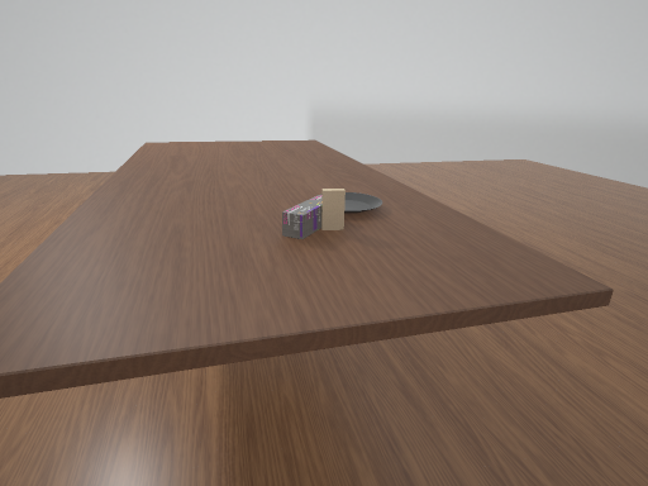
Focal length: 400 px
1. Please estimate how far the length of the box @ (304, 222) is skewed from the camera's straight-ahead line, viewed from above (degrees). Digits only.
27
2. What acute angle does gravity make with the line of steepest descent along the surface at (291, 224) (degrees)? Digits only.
0
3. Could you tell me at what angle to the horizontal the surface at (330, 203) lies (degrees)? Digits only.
90
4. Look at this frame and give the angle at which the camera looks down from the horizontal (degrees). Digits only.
21
